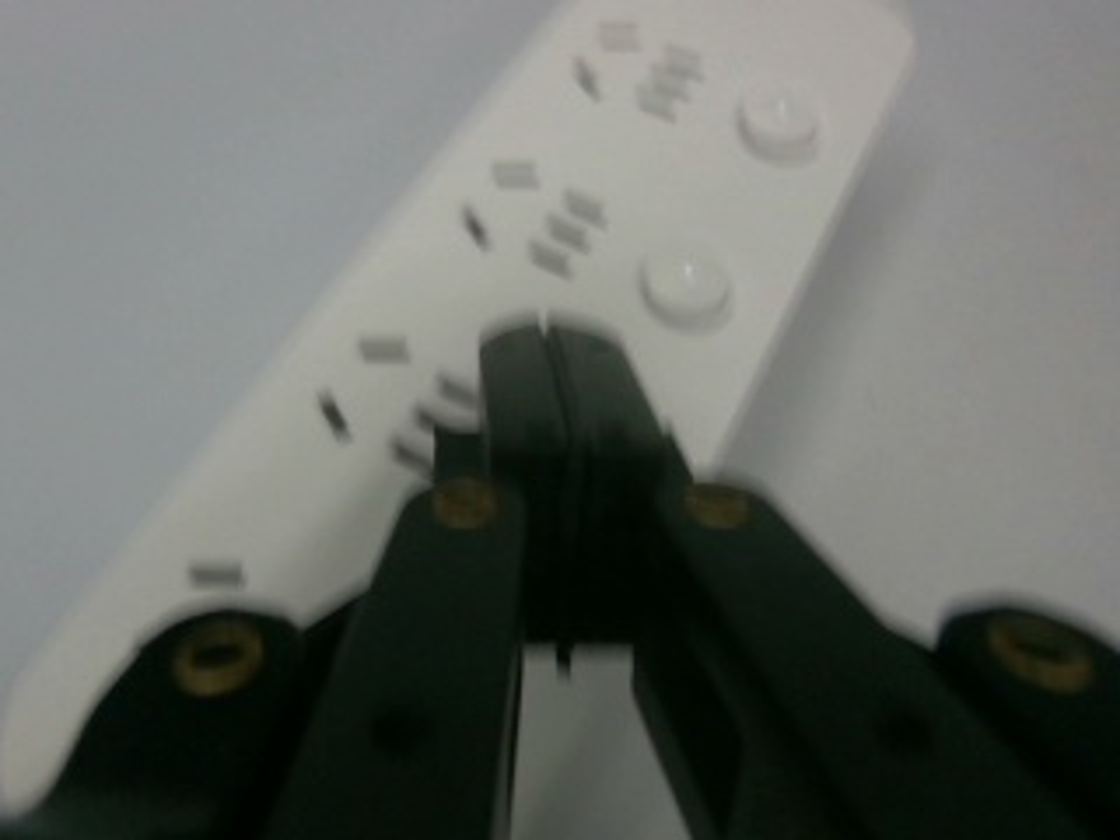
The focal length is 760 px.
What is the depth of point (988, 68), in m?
0.19
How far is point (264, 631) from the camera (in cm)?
6.5
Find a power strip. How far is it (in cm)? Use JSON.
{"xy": [628, 201], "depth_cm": 13.7}
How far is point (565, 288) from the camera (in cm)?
12.9
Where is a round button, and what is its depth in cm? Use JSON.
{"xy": [684, 278], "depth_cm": 12.7}
